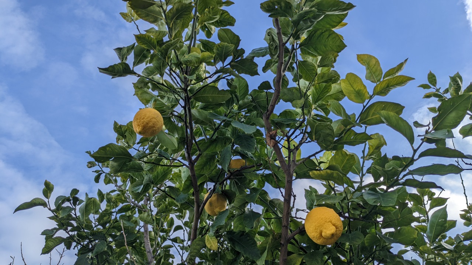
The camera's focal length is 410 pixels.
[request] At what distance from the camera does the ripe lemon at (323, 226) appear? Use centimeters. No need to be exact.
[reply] 79 centimeters.
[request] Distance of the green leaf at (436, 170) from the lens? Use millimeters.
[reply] 793 millimeters.
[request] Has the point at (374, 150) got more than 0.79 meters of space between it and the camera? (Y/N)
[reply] Y.
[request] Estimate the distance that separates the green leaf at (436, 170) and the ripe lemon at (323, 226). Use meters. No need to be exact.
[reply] 0.24 meters.
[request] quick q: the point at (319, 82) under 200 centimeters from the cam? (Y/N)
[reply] Y.
